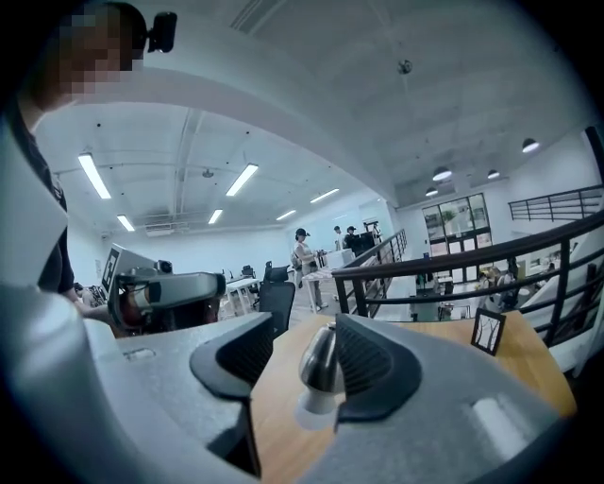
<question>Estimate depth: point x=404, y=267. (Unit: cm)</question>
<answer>The depth is 70.6 centimetres.</answer>
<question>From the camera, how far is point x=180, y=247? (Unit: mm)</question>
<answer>Depth: 3984 millimetres.</answer>
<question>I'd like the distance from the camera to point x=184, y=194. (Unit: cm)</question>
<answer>Somewhere near 302.8 centimetres.</answer>
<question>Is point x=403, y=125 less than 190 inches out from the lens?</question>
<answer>Yes</answer>
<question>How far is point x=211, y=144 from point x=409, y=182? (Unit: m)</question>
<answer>That's roughly 7.579 metres.</answer>
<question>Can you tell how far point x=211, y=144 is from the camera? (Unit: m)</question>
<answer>Roughly 2.100 metres.</answer>
